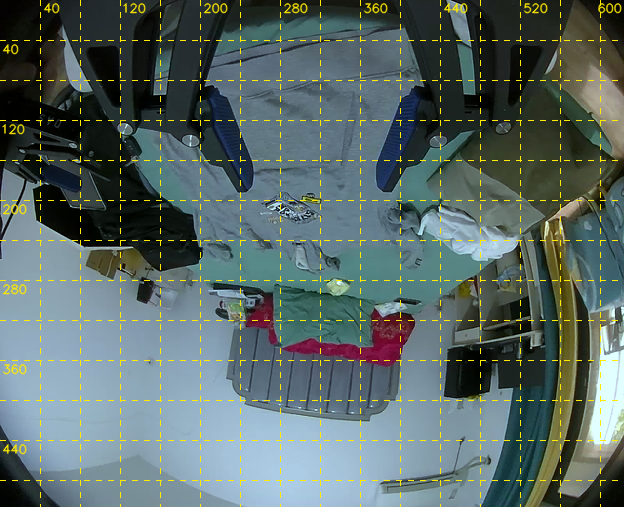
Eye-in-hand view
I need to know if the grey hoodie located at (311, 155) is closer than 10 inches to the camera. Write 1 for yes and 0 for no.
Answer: 0
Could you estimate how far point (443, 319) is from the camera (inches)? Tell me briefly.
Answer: Along the camera's viewing axis, point (443, 319) is 73.1 inches out.
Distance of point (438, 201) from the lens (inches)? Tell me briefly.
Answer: The image puts point (438, 201) at a depth of 19.8 inches.
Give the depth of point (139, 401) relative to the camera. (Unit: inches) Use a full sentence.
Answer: Relative to the camera, point (139, 401) sits at a depth of 64.8 inches.
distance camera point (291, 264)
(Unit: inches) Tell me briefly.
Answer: Measured from the camera, point (291, 264) is 39.5 inches away.
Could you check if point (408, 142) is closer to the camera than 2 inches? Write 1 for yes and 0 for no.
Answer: 0
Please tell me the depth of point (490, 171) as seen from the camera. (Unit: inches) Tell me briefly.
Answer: The range from the camera to point (490, 171) is 12.5 inches.
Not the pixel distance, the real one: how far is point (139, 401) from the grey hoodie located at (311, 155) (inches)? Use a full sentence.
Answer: The distance of point (139, 401) from the grey hoodie located at (311, 155) is about 111.5 inches.
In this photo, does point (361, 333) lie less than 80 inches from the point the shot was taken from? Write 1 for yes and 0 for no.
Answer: 1
